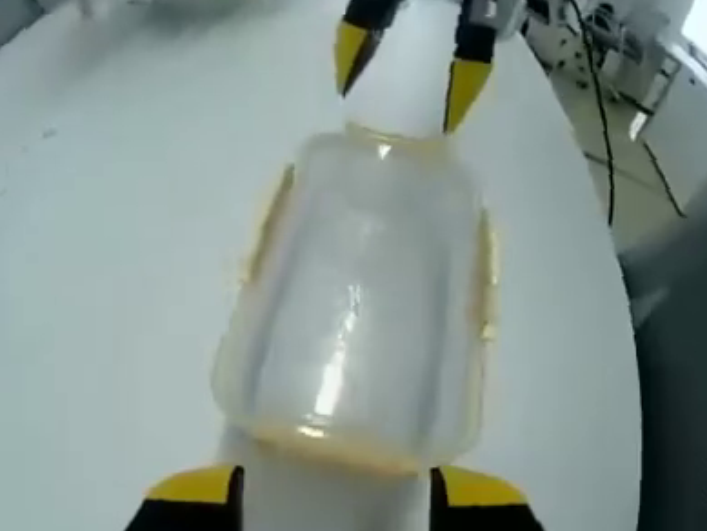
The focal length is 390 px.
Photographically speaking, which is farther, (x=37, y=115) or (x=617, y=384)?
(x=37, y=115)

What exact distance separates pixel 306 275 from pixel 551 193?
25.2 cm

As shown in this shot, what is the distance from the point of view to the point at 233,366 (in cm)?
21.0

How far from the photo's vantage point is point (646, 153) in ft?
7.79

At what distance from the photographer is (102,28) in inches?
20.20

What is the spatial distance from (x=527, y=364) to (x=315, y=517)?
16.5 cm

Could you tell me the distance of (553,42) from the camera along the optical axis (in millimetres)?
2596

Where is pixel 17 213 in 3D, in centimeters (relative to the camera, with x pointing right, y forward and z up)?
(-31.3, 25.4, 5.5)

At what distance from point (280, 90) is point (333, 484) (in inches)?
14.56

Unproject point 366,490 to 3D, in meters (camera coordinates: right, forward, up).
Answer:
(0.008, 0.180, -0.119)

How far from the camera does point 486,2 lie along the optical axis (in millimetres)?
172

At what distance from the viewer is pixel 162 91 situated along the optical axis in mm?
368

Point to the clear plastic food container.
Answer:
(364, 304)

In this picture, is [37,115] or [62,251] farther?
[37,115]

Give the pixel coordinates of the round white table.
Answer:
(0, 293)

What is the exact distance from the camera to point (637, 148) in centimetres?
238.0

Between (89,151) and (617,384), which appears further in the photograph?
(89,151)

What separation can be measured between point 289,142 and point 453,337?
0.21 meters

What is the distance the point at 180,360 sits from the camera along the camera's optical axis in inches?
8.17
